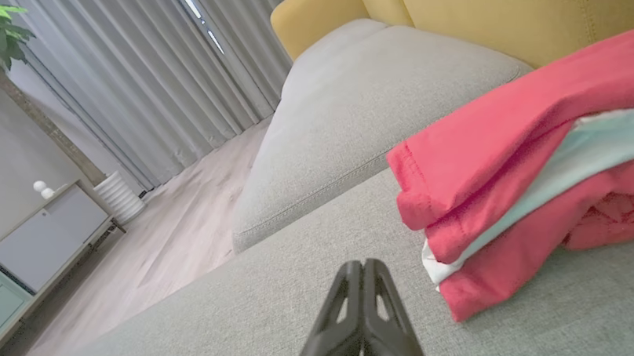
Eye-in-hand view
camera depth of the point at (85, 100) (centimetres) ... 376.7
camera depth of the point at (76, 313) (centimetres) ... 202.1
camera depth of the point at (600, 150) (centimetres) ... 15.2
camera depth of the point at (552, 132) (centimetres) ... 15.8
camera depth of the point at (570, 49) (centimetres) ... 50.5
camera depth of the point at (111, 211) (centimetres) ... 304.0
